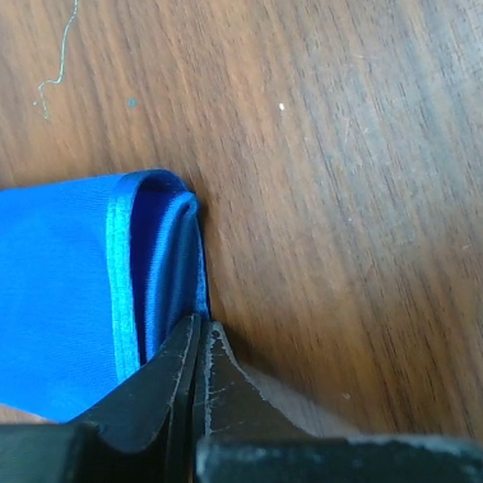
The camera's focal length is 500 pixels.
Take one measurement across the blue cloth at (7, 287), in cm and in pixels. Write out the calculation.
True span ≈ 7.5 cm
Edge pixels: (0, 192), (17, 407)
Apparent span = √((17 - 0)² + (407 - 192)²) = 216 px
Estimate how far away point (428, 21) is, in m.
0.110
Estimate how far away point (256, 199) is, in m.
0.139
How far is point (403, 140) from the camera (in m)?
0.116
